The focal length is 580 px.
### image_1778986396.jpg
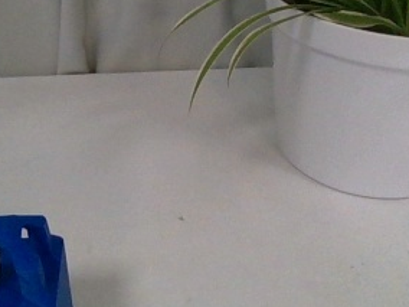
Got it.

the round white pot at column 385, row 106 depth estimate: 362 mm
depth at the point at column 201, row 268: 356 mm
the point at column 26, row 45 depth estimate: 537 mm
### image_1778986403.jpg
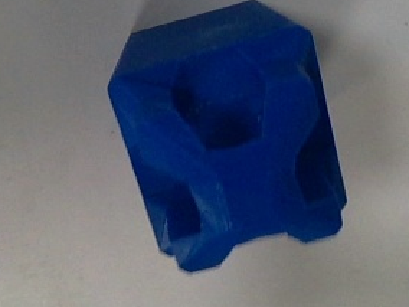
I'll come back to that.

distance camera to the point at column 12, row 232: 194 mm
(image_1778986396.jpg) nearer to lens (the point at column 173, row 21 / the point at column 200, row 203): the point at column 200, row 203
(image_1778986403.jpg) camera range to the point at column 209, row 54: 110 mm
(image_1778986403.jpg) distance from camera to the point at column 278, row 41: 110 mm
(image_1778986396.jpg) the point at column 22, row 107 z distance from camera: 509 mm
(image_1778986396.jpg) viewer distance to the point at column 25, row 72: 558 mm
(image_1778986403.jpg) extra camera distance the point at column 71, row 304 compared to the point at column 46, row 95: 27 mm
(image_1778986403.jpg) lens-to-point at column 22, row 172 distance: 187 mm
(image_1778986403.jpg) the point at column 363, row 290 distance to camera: 219 mm
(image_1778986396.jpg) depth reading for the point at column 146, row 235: 378 mm
